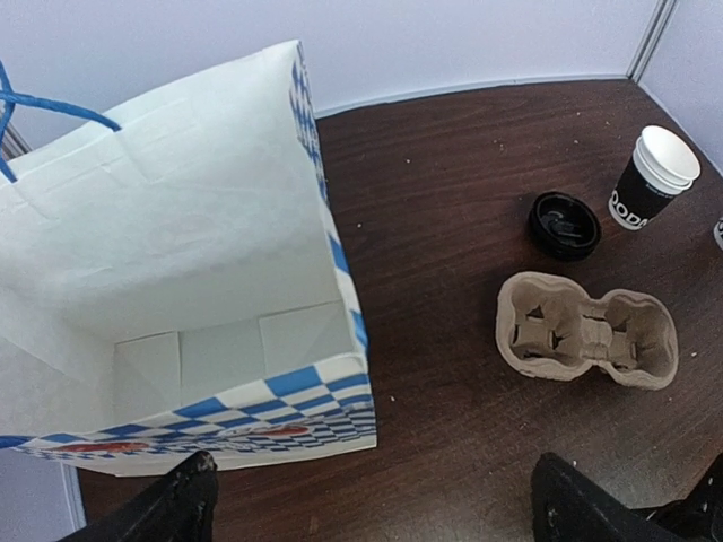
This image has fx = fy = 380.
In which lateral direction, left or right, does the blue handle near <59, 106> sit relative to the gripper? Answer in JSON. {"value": "left"}
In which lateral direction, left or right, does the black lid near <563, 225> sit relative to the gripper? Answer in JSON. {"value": "right"}
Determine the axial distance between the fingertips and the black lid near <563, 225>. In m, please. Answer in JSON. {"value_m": 0.342}
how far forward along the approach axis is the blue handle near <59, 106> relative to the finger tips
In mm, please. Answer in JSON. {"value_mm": 75}
